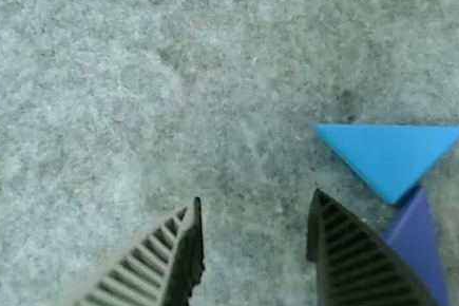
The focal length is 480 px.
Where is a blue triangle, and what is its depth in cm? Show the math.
Location: (389, 156)
Edges: (389, 203), (391, 125)
Size in the image = √((391 - 389)² + (203 - 125)²) = 78 px
True size ≈ 2.4 cm
Distance = focal length × true size / size in the image = 480 × 2.4 / 78 = 14.8 cm
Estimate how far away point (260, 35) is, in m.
0.163
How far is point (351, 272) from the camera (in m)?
0.100
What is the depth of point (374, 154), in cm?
14.8
